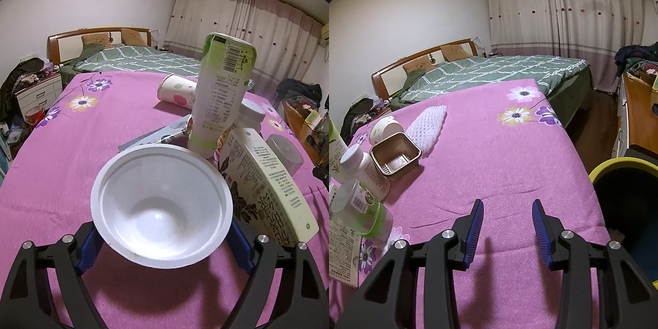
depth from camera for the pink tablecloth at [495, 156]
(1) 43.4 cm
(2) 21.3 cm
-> 2
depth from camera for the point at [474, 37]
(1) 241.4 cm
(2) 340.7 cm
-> 1
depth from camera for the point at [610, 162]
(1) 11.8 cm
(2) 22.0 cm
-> 2
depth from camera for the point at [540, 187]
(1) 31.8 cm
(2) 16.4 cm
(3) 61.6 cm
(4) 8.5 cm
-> 2
